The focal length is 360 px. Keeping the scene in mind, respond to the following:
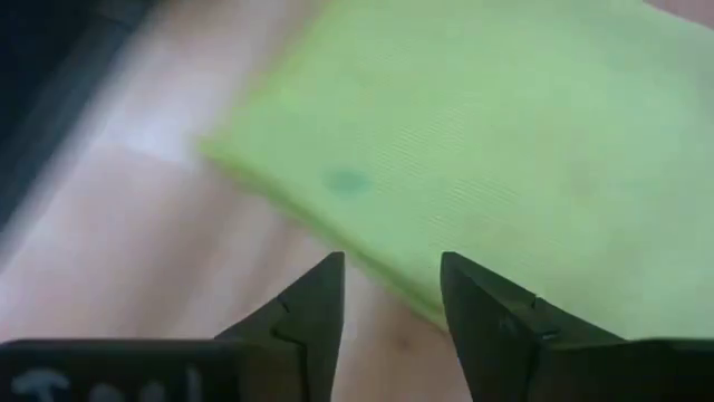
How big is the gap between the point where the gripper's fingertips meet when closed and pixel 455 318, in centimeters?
2.5

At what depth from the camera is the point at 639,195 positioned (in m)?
0.126

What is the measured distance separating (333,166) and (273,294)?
0.052m

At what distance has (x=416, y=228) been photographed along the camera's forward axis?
0.131 meters

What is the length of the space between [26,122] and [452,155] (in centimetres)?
18.2

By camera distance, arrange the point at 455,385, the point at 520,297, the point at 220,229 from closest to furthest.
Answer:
the point at 520,297
the point at 455,385
the point at 220,229

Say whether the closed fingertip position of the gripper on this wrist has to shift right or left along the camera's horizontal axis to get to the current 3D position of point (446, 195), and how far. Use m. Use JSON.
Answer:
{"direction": "right", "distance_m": 0.022}

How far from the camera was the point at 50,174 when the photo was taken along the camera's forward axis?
0.488ft

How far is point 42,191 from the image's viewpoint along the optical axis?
147mm

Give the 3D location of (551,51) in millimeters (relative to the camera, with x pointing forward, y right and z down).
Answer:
(144, 78, -60)

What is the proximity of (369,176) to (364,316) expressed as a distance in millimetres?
51

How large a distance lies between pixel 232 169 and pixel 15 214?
92mm

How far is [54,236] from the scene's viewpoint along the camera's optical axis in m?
0.142

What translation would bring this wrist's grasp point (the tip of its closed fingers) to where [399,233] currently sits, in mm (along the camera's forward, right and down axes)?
(22, 5, -7)

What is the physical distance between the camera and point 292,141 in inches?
5.68

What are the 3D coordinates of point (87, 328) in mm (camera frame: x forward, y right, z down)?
(132, -99, 46)

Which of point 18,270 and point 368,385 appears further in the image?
point 18,270

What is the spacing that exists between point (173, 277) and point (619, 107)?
0.587 ft

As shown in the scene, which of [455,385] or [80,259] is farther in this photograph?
[80,259]

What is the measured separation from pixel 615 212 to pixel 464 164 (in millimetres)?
54

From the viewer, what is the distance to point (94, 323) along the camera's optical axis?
0.434 ft

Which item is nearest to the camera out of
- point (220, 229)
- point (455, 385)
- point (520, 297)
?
point (520, 297)

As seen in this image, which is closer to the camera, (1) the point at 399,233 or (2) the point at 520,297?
(2) the point at 520,297

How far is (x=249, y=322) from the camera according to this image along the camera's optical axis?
0.208 feet

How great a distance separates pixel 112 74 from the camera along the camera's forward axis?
0.159 m

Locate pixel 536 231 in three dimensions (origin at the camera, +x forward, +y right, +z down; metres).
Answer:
(0.127, 0.063, 0.010)

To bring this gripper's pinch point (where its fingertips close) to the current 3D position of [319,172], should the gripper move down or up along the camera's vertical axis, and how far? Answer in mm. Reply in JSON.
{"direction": "up", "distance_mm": 30}
